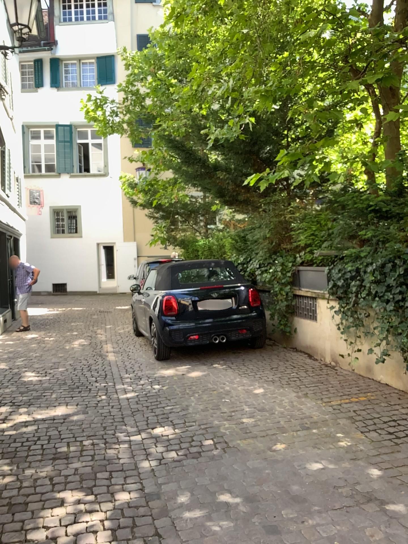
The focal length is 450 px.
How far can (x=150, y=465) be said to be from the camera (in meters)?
3.14

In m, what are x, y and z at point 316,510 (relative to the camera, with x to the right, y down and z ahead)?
(0.62, 1.32, 2.50)

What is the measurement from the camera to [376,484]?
2734 millimetres

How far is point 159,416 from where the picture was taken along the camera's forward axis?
13.5ft

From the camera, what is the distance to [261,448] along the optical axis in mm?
3338

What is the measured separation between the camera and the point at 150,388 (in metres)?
4.94

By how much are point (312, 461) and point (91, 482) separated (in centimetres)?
147

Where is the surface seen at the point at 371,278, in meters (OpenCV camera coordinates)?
(1.68, 0.08, 4.57)

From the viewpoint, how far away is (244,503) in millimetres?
2604

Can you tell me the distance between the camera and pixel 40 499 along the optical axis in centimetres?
269

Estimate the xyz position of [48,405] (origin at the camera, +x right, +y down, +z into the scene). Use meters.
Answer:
(-1.54, 1.34, 4.47)

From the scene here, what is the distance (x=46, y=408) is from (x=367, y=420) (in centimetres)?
296

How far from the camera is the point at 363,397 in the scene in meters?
4.36

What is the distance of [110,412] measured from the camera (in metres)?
4.26
